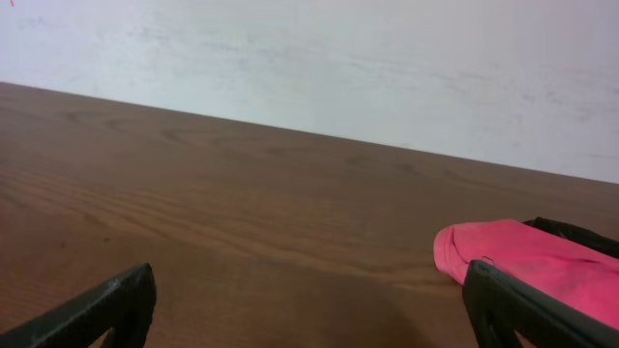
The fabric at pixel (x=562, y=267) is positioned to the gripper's right.
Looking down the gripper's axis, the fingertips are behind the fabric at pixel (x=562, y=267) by seven inches.
